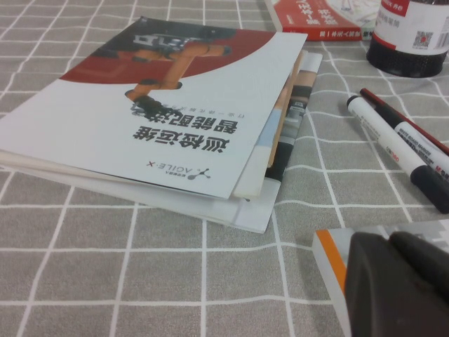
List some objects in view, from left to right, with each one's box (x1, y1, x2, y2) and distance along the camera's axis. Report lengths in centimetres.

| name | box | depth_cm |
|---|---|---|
| red book | [265, 0, 381, 41] | 54.5 |
| marker pen | [347, 96, 449, 214] | 31.6 |
| black plastic jar | [367, 0, 449, 78] | 44.1 |

